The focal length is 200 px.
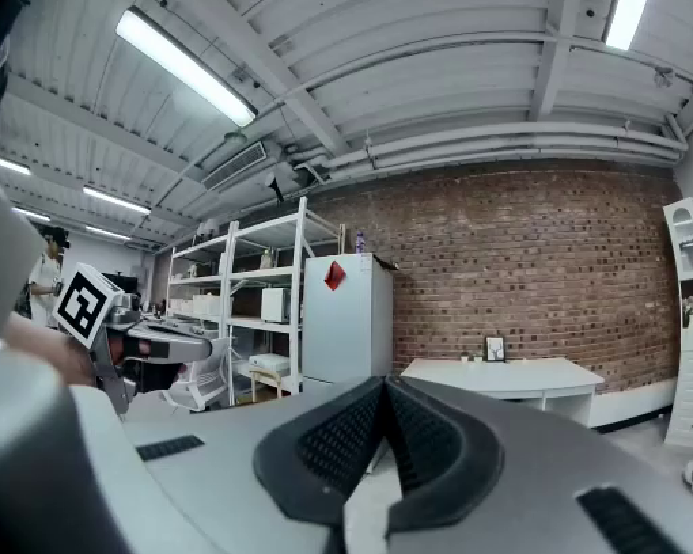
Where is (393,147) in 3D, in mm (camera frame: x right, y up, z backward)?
(360, 1096, -1540)

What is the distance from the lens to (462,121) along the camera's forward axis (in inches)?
58.46

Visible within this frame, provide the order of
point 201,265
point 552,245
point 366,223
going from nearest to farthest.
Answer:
1. point 552,245
2. point 366,223
3. point 201,265

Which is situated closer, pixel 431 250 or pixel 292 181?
pixel 431 250

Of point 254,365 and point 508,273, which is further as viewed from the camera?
point 254,365

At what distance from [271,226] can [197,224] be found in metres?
2.97

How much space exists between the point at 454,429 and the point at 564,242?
80.51 inches

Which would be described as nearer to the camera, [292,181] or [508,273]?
[508,273]

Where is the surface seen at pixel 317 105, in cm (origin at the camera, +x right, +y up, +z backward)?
(-31.7, 152.3, -155.9)

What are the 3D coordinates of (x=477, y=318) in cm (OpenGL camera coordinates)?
(102.7, -33.5, -141.2)

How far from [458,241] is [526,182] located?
86.6 centimetres

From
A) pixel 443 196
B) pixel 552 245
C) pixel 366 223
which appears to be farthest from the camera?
pixel 366 223

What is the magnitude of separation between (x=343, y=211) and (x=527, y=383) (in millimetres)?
2171

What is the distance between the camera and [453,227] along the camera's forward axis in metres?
1.60

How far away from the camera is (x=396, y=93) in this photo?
1368mm

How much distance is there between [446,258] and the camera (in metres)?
1.60

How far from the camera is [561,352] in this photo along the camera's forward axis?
102.4cm

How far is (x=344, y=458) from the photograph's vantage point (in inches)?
2.63

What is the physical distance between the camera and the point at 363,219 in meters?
2.05

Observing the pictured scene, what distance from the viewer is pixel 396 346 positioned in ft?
5.61

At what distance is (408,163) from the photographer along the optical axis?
5.512 ft

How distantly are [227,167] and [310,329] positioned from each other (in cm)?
205.8

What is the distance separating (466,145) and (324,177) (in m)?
1.44
